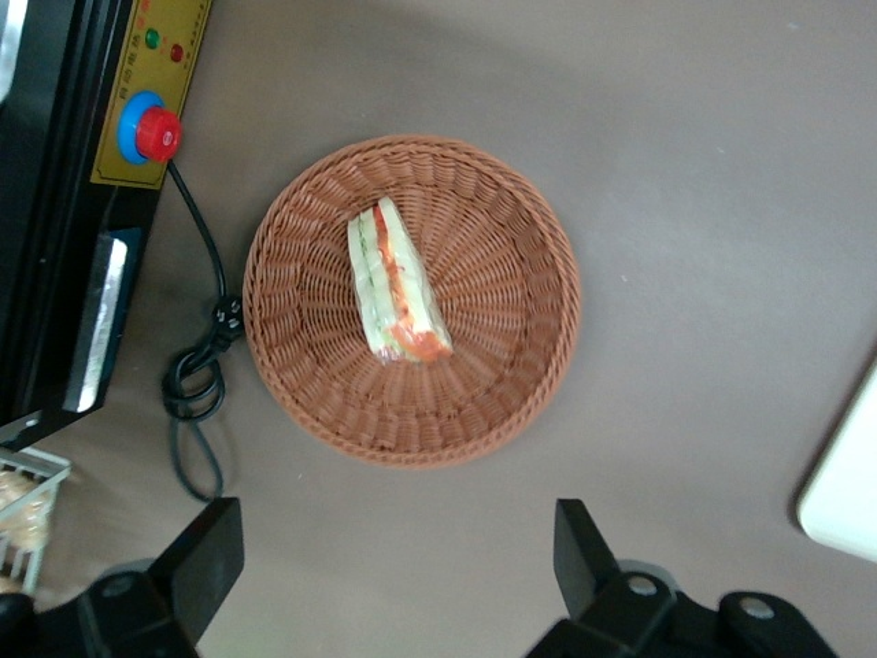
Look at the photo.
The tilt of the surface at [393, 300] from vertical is 42 degrees.
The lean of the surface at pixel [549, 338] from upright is 27 degrees.
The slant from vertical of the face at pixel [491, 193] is 29 degrees.
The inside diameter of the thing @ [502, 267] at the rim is 27.2 centimetres.
